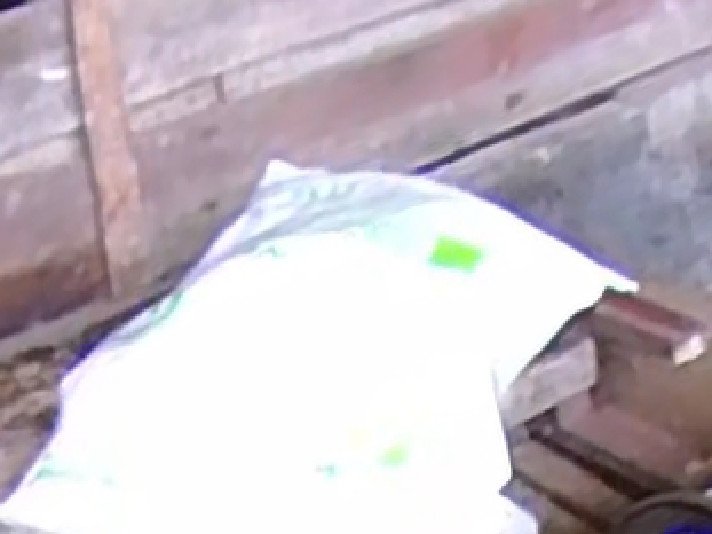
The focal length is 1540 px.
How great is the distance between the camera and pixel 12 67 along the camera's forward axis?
1.776 meters

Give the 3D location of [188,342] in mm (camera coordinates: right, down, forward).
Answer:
(-157, 71, 1491)

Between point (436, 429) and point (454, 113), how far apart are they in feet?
2.660

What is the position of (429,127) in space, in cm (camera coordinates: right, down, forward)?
(10.3, -19.6, 216.9)

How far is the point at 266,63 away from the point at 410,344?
559mm

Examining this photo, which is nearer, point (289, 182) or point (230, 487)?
point (230, 487)

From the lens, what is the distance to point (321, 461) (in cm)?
143.4

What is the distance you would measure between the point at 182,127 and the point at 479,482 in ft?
2.280

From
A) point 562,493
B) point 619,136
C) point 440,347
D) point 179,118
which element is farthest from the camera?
point 619,136

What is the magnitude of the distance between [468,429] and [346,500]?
0.144m

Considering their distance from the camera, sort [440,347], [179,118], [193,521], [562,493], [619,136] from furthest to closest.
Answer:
1. [619,136]
2. [179,118]
3. [562,493]
4. [440,347]
5. [193,521]

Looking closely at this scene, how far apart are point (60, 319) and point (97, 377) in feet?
1.623

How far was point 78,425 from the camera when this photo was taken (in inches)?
56.52

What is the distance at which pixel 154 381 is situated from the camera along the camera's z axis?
1.471m

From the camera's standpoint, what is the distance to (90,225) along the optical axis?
1.931 meters

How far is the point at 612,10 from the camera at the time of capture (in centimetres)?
229.2

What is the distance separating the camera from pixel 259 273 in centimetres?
153.6

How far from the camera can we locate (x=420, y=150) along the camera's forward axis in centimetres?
218.1

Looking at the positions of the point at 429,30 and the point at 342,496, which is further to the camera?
the point at 429,30

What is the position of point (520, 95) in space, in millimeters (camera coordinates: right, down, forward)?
(242, -252, 2254)

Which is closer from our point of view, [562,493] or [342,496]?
[342,496]

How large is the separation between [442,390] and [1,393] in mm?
539

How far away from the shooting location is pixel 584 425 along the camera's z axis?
5.847ft
